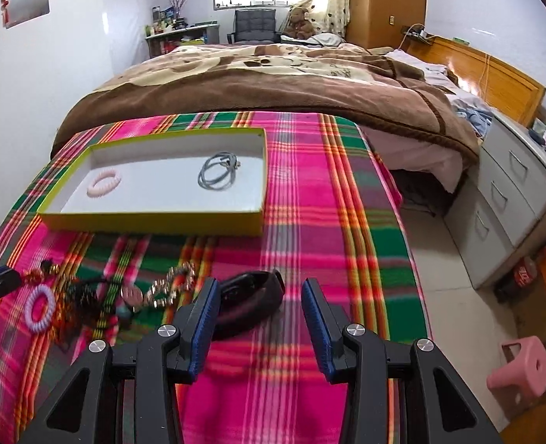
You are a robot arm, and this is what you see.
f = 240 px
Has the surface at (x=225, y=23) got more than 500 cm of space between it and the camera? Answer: No.
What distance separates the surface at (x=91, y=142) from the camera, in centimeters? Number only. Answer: 35.8
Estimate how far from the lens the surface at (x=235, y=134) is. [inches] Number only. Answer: 11.6
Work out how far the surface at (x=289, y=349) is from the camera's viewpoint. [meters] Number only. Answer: 0.150
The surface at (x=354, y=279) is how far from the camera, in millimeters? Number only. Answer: 187
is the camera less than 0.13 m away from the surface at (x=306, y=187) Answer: No.
